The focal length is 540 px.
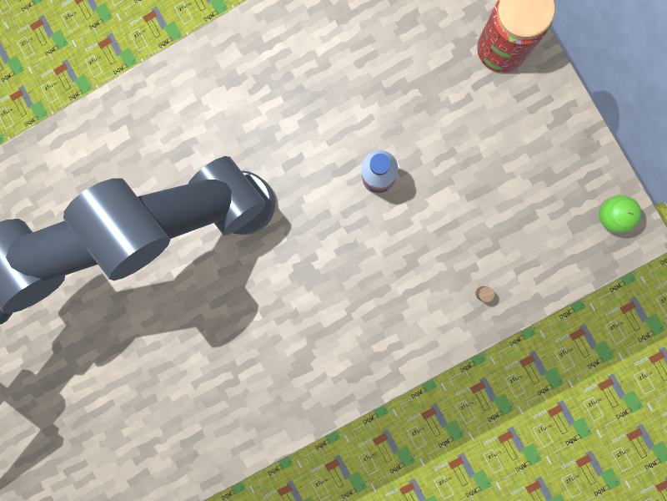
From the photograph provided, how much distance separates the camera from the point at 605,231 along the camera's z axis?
89.8 centimetres

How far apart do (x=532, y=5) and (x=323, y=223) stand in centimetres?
45.6

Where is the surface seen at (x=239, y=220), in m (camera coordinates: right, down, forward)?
(-0.141, -0.044, 0.808)

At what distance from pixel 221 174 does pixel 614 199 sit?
61.5cm

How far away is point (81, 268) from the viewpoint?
0.646 m

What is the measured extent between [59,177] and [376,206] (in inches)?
22.35

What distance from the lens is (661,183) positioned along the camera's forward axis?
1.371 m

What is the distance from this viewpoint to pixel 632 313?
1496mm

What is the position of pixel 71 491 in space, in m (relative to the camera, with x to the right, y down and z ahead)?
(-0.463, 0.425, 0.952)

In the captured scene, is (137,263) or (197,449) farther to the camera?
(197,449)

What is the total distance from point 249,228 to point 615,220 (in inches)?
23.13

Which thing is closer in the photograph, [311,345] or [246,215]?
[246,215]

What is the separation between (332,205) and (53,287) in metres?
0.446

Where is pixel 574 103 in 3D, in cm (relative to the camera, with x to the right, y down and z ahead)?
(40.5, -24.7, 90.6)

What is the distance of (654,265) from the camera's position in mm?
1494

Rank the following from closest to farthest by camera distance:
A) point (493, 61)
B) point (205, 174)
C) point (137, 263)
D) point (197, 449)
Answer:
point (137, 263) < point (205, 174) < point (493, 61) < point (197, 449)

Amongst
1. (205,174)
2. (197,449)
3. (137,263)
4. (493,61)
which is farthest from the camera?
(197,449)

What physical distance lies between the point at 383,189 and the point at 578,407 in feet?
3.338

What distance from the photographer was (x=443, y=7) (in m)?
0.923

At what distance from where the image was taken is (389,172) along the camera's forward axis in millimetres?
811

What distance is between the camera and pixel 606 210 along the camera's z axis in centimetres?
85.9

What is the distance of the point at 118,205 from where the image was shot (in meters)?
0.602
